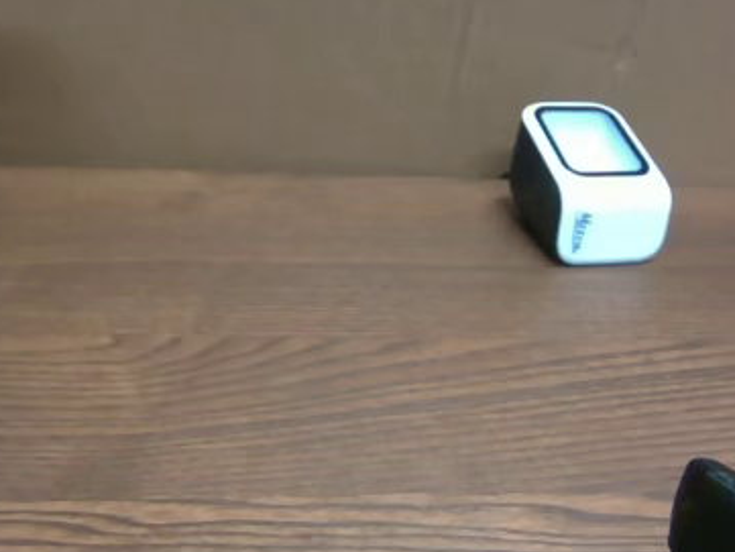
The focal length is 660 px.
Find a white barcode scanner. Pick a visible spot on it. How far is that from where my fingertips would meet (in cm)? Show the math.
Where the fingertips would meet: pixel (308, 497), depth ≈ 9.5 cm
White barcode scanner: pixel (589, 186), depth ≈ 47.5 cm
Ahead = object depth − fingertip depth = 47.5 − 9.5 = 38.0 cm
Right of the fingertips ≈ 19.8 cm
Down from the fingertips ≈ -8.9 cm
Distance = √(ahead² + right² + down²) = √(38.0² + 19.8² + (-8.9)²) = 43.8 cm
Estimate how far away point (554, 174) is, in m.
0.484
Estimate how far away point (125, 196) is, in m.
0.560
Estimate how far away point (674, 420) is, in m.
0.354
